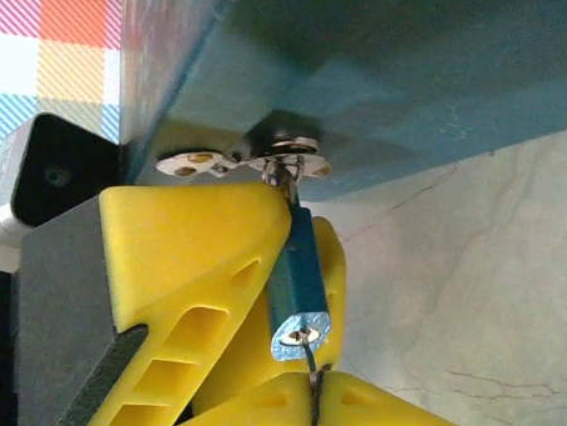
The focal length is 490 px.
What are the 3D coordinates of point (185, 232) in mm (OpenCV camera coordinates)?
(-19, 4, 96)

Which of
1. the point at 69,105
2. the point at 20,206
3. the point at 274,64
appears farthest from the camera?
the point at 69,105

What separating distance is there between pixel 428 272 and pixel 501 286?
0.084 ft

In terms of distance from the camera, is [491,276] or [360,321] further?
[360,321]

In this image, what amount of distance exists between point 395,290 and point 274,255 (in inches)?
2.36

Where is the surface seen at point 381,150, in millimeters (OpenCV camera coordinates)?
(22, -14, 107)

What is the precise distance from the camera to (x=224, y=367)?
121 mm

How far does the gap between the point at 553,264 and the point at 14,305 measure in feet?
0.422

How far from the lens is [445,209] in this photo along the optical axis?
124 millimetres

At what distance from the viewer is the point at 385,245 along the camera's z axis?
150 millimetres

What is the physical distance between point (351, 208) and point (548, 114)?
92 millimetres

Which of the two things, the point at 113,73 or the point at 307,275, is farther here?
the point at 113,73

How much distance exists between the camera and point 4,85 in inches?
27.13

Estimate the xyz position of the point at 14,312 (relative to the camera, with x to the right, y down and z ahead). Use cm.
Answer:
(-6.9, 2.6, 12.8)

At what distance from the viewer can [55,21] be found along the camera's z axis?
726 mm

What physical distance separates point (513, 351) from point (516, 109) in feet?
0.173

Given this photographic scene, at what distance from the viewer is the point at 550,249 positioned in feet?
0.310

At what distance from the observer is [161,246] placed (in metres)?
0.094

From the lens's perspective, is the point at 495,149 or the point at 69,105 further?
the point at 69,105

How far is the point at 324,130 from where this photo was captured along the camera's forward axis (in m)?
0.090

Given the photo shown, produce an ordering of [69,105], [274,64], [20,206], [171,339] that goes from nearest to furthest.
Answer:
1. [274,64]
2. [171,339]
3. [20,206]
4. [69,105]

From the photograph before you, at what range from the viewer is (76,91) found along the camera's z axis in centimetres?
72.2
